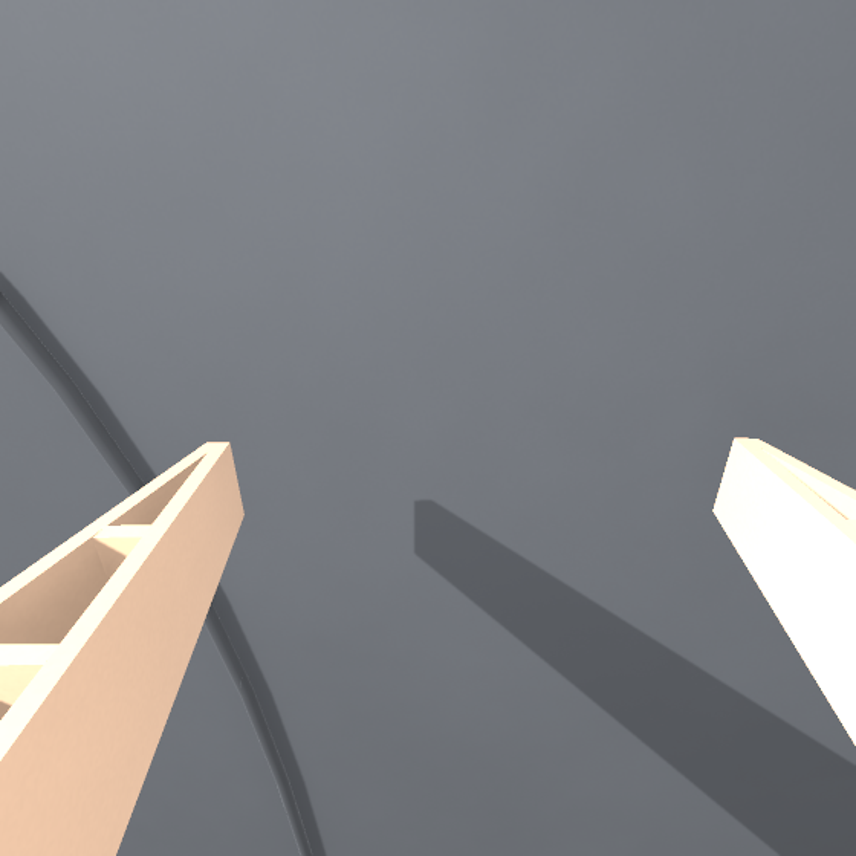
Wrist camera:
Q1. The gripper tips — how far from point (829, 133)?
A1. 8.5 cm

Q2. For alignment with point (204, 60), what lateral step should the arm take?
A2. left 4.8 cm

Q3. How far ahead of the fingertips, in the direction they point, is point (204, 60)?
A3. 2.5 cm

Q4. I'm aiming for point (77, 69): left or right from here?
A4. left

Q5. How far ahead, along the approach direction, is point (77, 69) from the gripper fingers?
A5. 2.6 cm

